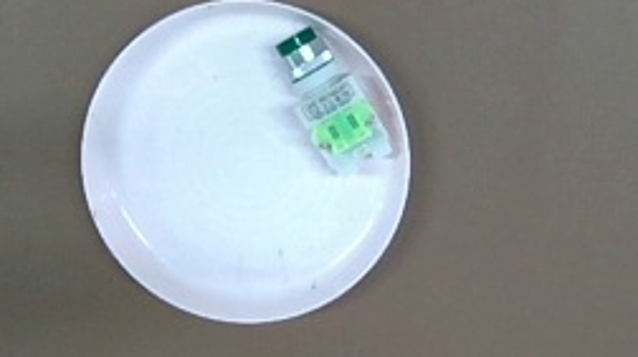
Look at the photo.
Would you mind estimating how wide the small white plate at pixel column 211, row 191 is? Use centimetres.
18.5 cm.
